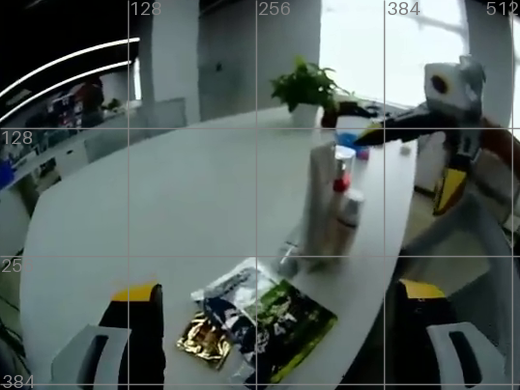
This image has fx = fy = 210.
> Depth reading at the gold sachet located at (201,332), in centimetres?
20.1 centimetres
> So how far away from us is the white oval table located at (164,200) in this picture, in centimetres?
45.3 centimetres
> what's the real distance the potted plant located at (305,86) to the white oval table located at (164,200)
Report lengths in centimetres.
81.5 centimetres
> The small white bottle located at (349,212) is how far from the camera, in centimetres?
23.8 centimetres
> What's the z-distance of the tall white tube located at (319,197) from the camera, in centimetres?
20.9 centimetres
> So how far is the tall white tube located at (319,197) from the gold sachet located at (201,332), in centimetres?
21.3 centimetres
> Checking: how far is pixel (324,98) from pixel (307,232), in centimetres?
88.5 centimetres
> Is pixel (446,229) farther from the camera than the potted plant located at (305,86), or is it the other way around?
The potted plant located at (305,86)
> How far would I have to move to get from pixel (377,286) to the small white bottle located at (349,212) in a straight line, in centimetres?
12.8 centimetres
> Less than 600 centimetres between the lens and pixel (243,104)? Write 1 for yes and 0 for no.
1
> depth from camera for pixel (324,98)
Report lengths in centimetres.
90.4 centimetres
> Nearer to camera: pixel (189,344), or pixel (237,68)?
Pixel (189,344)
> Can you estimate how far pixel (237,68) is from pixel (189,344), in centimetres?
312.6 centimetres
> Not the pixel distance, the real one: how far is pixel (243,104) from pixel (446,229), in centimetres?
297.7 centimetres
